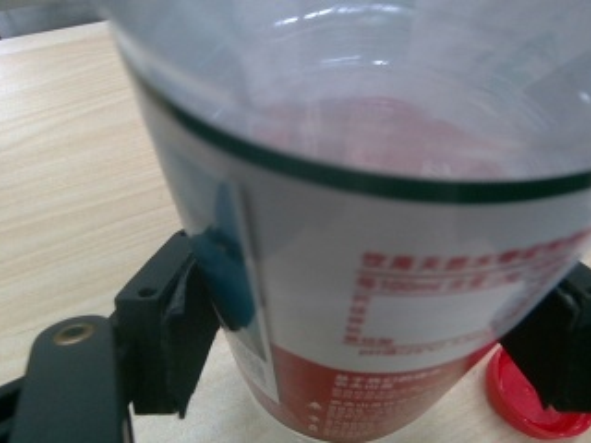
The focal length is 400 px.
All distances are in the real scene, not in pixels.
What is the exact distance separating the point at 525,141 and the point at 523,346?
0.202 feet

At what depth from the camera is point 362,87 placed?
0.12m

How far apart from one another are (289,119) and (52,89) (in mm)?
194

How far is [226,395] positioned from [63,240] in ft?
0.33

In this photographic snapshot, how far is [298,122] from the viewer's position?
11.5 centimetres

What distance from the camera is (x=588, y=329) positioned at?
0.07 metres

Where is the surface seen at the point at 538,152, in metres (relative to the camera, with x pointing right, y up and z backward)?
(0.070, 0.020, -0.111)

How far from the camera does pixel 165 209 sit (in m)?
0.19

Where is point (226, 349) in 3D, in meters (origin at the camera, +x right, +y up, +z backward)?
(-0.025, -0.047, -0.146)

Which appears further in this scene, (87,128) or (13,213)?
(87,128)

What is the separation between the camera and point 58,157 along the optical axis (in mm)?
207

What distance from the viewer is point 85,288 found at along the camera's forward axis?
163 mm

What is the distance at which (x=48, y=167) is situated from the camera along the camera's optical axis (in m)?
0.20

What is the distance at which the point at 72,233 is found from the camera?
0.18 meters

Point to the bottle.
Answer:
(401, 185)

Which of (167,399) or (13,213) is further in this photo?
(13,213)

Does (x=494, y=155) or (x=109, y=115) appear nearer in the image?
(x=494, y=155)
